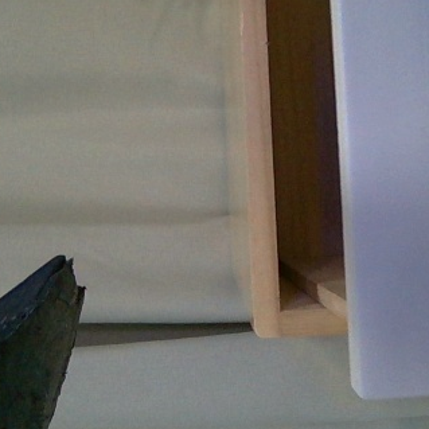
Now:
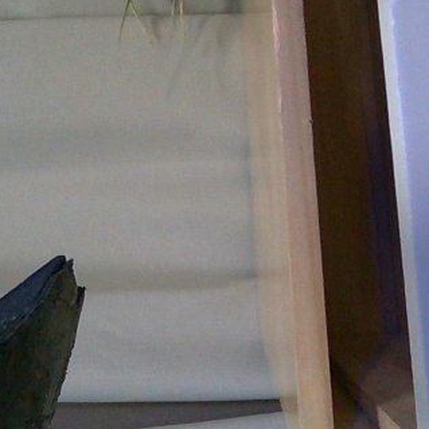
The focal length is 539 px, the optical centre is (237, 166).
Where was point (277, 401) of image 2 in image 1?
[246, 324]
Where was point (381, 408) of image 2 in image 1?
[320, 285]
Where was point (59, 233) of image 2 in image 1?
[50, 173]
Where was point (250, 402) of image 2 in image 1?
[221, 325]
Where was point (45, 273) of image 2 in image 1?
on the gripper
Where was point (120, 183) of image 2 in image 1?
[105, 127]
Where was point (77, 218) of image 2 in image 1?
[65, 158]
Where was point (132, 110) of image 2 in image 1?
[117, 60]
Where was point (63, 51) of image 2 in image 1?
[53, 3]
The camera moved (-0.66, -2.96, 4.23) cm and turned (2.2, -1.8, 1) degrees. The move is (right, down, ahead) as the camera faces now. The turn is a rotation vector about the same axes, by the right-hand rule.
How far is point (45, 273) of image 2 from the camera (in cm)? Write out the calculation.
In image 1: it moves with the camera, so can't triangulate
Estimated depth: about 8.9 cm
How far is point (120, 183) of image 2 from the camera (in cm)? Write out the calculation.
In image 1: (105, 127)
Lens distortion: small
Without the rotation = (105, 127) rotated by (-2.2, 1.8, -1) degrees = (123, 150)
Shift in y = 150 - 183 = -33 px
Pixels from centre = 150 - 166 = -16 px
Depth = (focal length * move down - pixels from centre * move ahead) / shift = (539 * (-2.96) - (-16) * 4.23) / (-33) = (-1595.44 - (-67.68)) / (-33) = -1527.76 / (-33) = 46.3 cm
